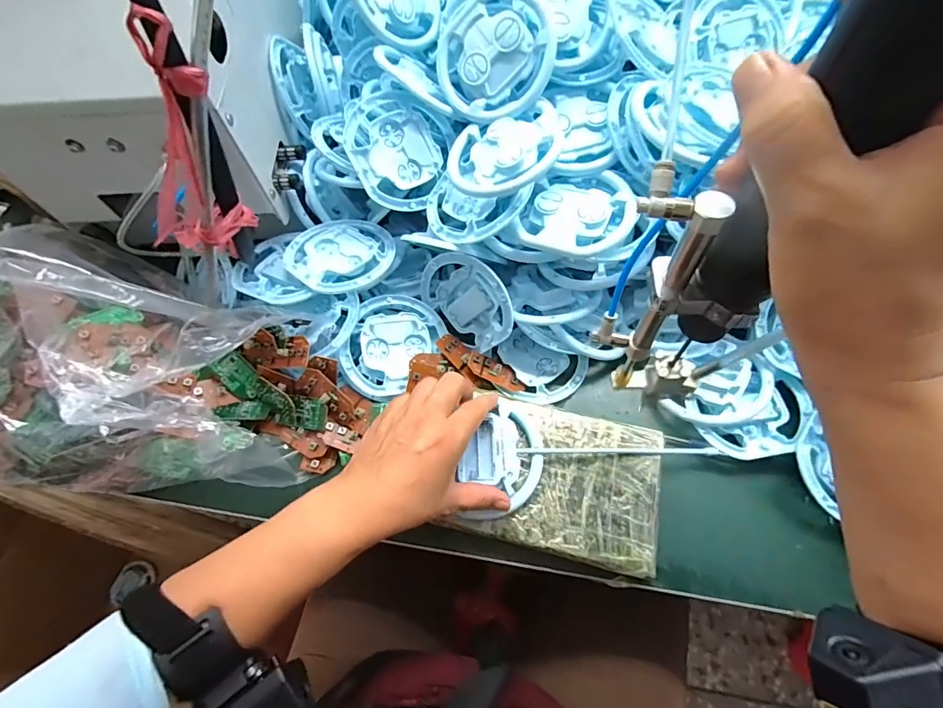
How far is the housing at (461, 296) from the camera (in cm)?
42.8
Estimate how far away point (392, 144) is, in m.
0.41
